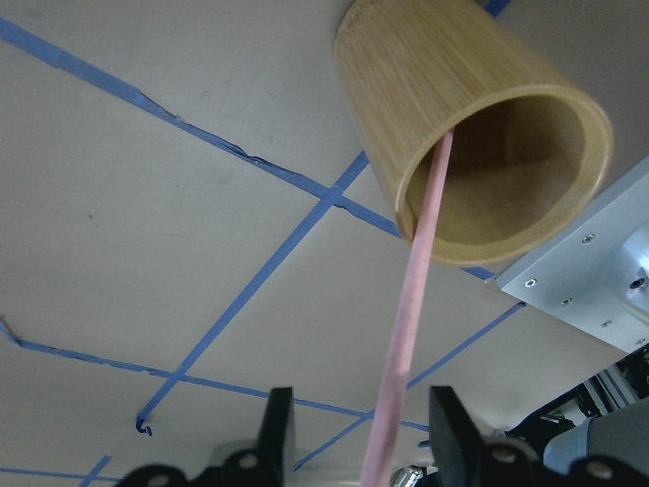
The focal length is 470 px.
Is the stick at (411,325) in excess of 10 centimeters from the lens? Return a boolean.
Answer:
true
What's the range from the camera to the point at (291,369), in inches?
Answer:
18.5 inches
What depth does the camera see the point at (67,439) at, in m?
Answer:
0.490 meters
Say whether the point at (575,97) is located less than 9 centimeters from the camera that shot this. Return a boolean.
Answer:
false
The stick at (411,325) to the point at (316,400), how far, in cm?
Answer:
38.8 centimeters
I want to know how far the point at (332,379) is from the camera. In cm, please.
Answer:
49.7 centimeters
